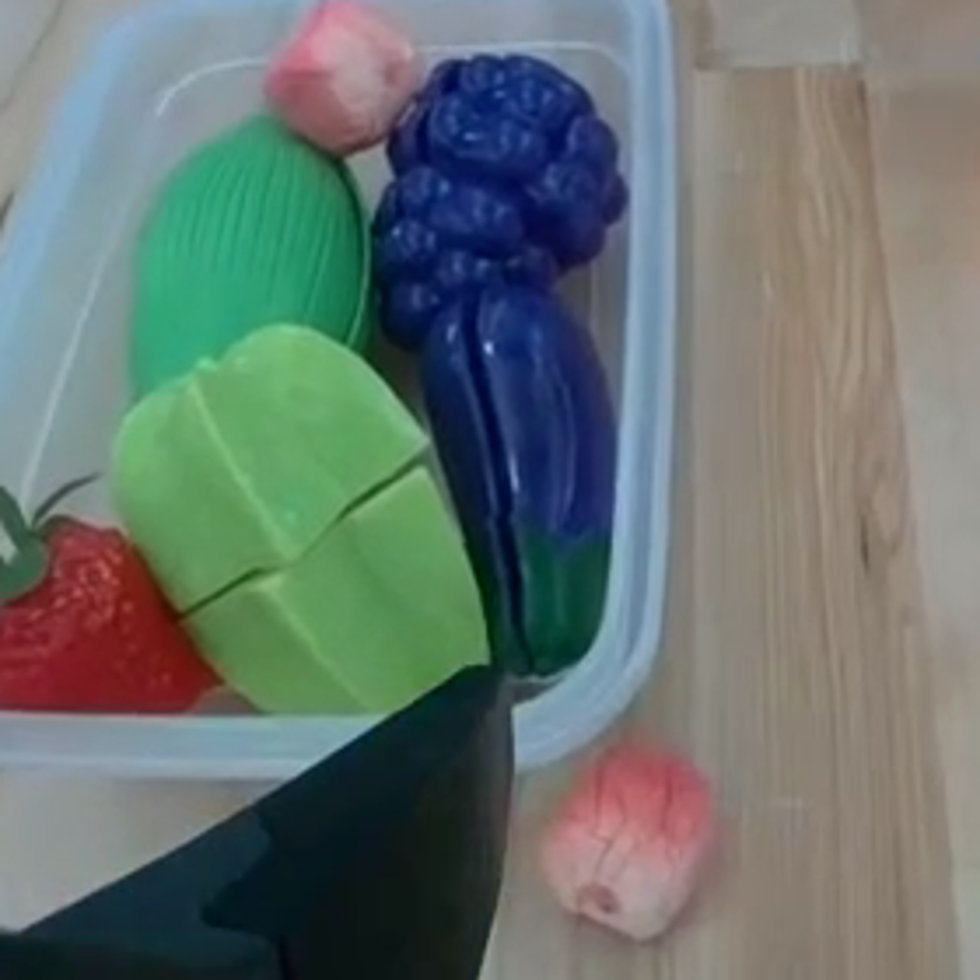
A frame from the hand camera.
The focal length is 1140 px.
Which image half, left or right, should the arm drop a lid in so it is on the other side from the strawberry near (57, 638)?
Right
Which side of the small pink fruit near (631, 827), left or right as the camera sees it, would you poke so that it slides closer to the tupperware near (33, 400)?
Right
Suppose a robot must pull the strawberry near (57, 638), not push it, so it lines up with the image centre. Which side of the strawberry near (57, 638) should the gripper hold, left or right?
Right
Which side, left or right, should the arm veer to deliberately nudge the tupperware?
Left
